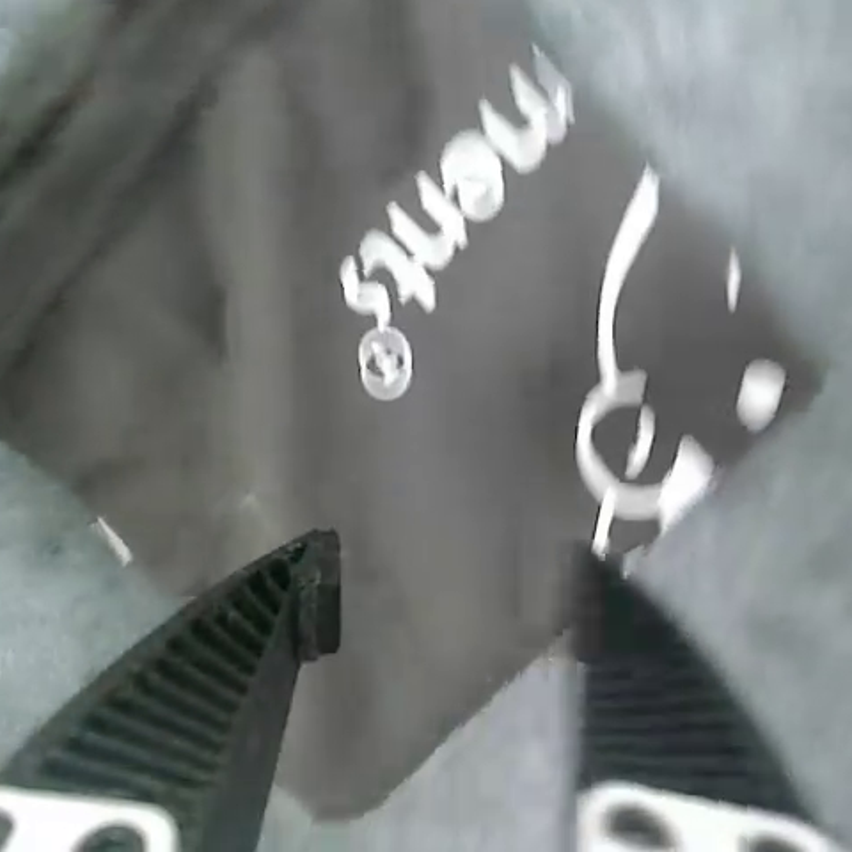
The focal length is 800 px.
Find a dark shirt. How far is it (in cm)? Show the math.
Position in the image: (396, 357)
Edge pixels: (106, 521), (569, 77)
Span in the image = sqrt((569 - 106)^2 + (521 - 77)^2) = 641 px
Actual span ≈ 15.5 cm
Distance = focal length * actual span / span in the image = 800 * 15.5 / 641 = 19.3 cm
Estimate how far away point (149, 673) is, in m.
0.096
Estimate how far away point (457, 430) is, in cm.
19.4
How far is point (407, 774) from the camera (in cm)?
21.6
